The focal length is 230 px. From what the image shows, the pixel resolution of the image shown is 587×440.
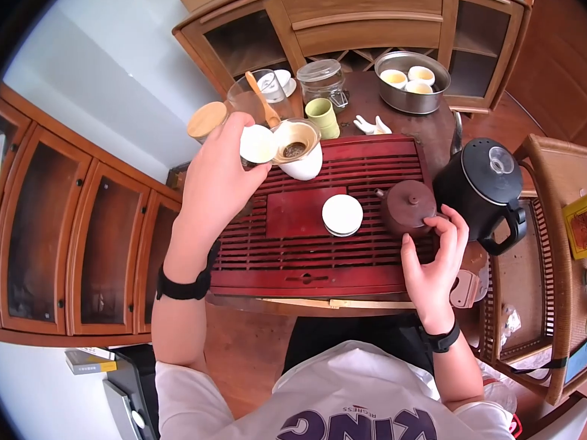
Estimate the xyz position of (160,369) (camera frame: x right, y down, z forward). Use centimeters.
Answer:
(-17.9, 18.4, 21.4)

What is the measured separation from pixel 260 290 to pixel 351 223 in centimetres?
19.5

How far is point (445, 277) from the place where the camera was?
0.23m

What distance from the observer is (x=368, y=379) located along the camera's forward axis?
0.953ft

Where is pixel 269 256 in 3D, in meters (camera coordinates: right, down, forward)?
(-0.040, 0.061, 0.387)

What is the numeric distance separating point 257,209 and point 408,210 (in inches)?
10.16

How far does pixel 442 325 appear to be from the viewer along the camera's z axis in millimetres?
236

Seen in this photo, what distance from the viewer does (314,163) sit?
37.1 cm

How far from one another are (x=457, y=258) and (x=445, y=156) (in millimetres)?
242

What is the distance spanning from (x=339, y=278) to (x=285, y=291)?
0.301 feet

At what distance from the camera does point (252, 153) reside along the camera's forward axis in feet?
0.85

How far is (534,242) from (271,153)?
1.12m

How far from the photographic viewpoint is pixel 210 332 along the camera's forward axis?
3.650ft

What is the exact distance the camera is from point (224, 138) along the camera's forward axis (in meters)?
0.21

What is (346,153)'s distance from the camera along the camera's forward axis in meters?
0.39

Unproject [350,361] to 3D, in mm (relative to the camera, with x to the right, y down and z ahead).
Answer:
(95, 245, 337)

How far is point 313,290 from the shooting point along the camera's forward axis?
0.34 meters
